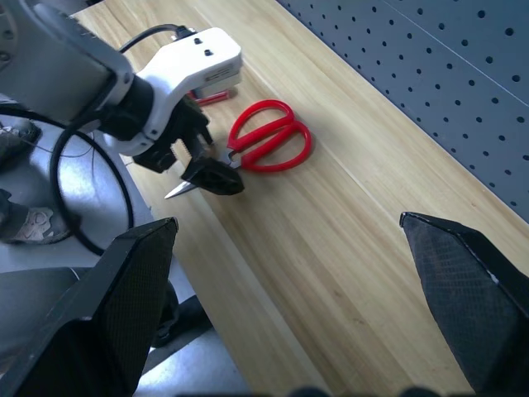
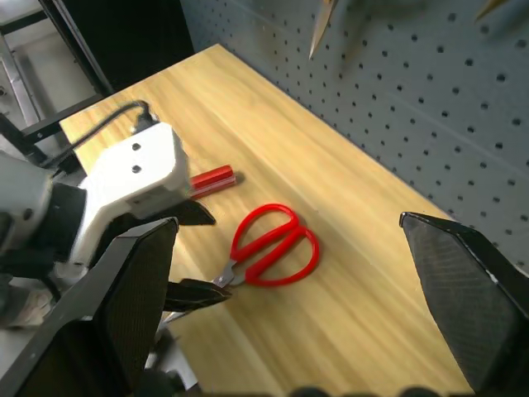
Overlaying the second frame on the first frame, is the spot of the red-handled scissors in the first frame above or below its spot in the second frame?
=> above
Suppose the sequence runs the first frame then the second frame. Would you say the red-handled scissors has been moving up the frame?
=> no
